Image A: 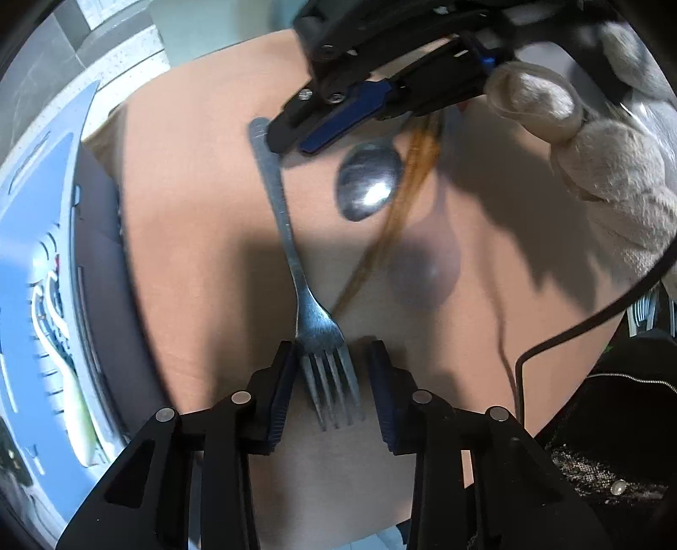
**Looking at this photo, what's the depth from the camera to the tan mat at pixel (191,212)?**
About 12.6 cm from the camera.

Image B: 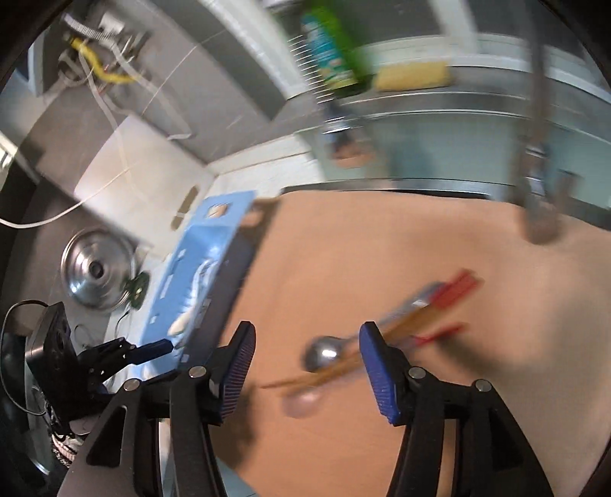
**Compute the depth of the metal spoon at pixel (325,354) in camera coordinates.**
That's 22.6 cm.

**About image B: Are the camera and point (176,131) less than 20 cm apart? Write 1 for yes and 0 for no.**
0

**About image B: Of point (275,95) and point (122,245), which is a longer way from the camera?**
Point (122,245) is deeper.

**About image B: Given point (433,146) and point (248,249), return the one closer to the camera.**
Should be point (433,146).

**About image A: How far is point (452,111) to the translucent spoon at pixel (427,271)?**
Straight line: 12.8 cm.

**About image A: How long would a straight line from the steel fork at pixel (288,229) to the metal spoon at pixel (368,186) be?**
Estimated: 4.9 cm.

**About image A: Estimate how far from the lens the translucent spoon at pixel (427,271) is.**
About 12.9 cm.

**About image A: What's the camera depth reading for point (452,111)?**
14.7 cm.

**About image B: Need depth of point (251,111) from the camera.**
Depth: 40.5 cm.

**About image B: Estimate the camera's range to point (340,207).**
About 31.0 cm from the camera.

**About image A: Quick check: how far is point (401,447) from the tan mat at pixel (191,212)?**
Close to 14.7 cm.

